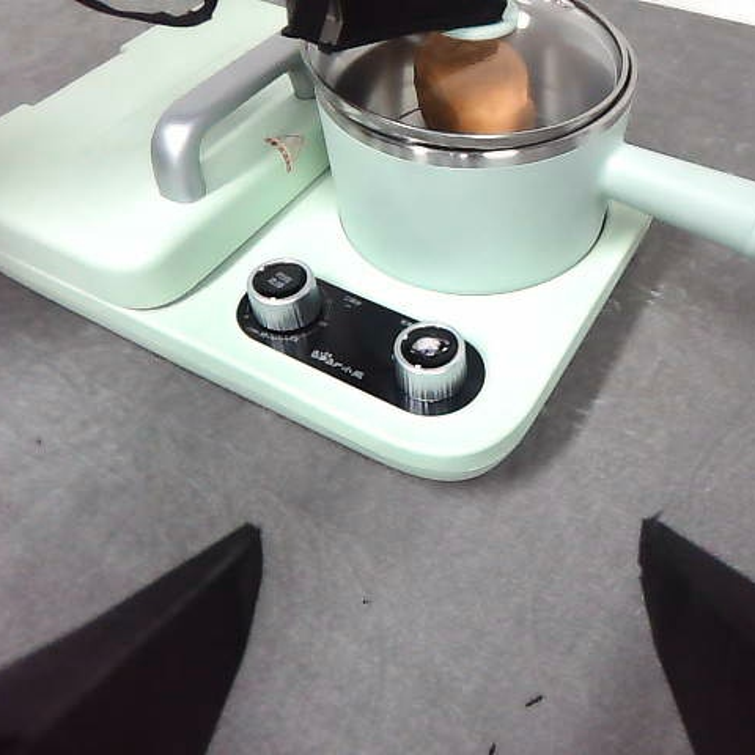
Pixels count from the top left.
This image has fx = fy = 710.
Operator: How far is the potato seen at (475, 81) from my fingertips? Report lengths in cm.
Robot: The fingertips are 28 centimetres from the potato seen at (475, 81).
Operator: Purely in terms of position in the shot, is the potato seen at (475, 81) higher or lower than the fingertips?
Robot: The potato seen at (475, 81) is higher in the shot.
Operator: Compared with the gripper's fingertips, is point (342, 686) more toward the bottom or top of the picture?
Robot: Point (342, 686) is nearer the bottom of the picture than the gripper's fingertips.
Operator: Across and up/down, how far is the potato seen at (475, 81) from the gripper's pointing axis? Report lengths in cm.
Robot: The in-plane displacement from the gripper axis to the potato seen at (475, 81) amounts to 1 centimetre right and 8 centimetres up.
